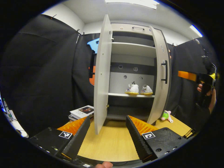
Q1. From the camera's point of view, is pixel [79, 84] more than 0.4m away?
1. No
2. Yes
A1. 2

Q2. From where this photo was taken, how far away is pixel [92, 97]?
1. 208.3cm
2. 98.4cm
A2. 2

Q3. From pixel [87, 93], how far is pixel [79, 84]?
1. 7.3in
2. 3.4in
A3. 1

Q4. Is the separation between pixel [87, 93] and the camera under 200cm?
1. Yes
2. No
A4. 1

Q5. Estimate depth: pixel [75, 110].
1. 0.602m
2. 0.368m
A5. 1

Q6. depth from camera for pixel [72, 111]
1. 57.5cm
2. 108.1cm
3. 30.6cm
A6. 1

